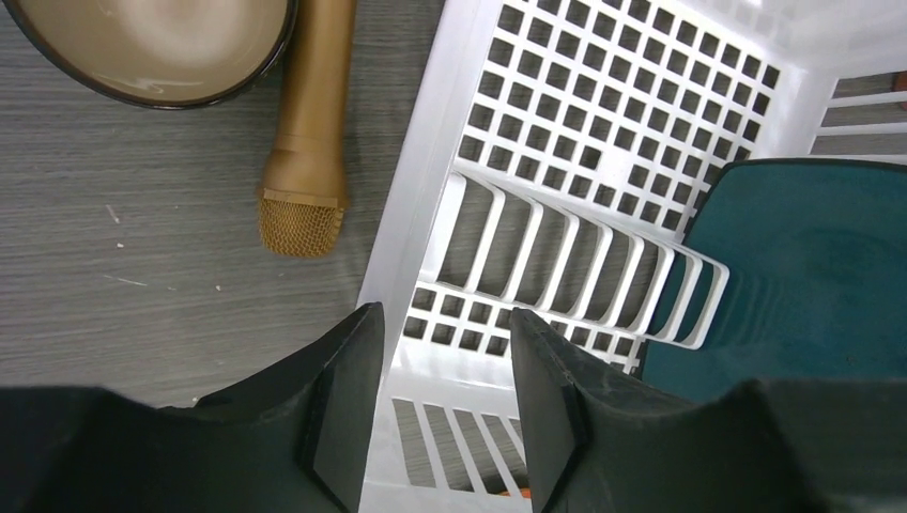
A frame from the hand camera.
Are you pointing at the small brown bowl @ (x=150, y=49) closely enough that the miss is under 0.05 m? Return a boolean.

False

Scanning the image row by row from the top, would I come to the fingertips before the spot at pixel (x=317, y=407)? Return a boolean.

True.

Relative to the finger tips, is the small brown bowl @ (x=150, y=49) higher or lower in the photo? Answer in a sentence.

In the photo, the small brown bowl @ (x=150, y=49) appears higher than the finger tips.

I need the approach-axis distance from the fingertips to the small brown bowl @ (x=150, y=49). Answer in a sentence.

The gripper's remaining advance to be level with the small brown bowl @ (x=150, y=49) is 0.117 m.

